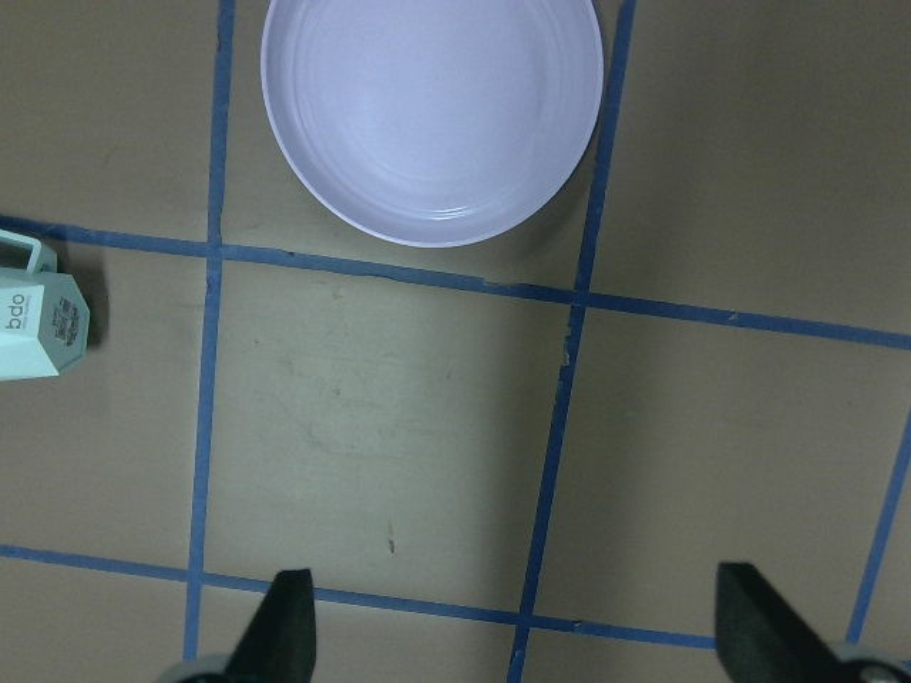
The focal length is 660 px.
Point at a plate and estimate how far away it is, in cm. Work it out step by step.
Pixel: (434, 120)
Edge pixels: (271, 123), (594, 123)
Apparent size = 594 - 271 = 323 px
Real size: about 19.3 cm
Distance from the camera = focal length * real size / apparent size = 660 * 19.3 / 323 = 39.4 cm
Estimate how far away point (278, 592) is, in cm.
13.4
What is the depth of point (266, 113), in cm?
41.7
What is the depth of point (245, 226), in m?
0.431
